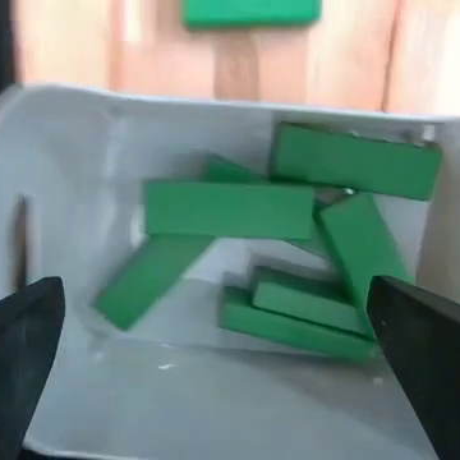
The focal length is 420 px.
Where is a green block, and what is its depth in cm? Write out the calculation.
Location: (321, 157)
Edge pixels: (273, 149), (436, 176)
Size in the image = √((436 − 273)² + (176 − 149)²) = 165 px
Actual size ≈ 7.2 cm
Depth = focal length × actual size ÷ size in the image = 420 × 7.2 ÷ 165 = 18.3 cm
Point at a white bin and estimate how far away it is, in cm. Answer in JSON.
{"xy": [170, 390], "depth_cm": 19.1}
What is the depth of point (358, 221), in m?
0.179
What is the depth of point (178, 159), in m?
0.208
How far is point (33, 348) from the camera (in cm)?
8.9
